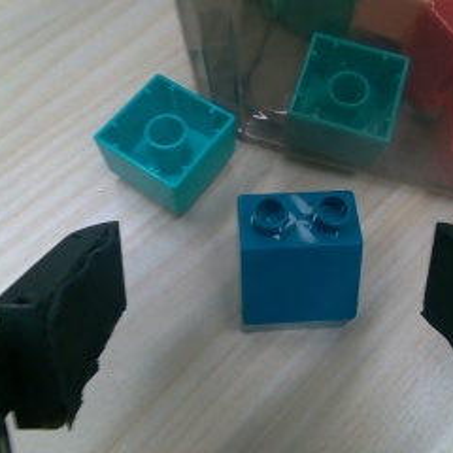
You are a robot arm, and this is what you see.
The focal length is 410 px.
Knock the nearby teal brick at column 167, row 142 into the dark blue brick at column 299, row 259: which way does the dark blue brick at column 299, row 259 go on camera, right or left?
right
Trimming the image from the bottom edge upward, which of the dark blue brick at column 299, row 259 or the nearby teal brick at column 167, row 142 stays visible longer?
the nearby teal brick
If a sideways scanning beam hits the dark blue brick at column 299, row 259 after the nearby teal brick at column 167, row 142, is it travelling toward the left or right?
right
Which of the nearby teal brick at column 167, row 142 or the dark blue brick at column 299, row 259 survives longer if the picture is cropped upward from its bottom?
the nearby teal brick
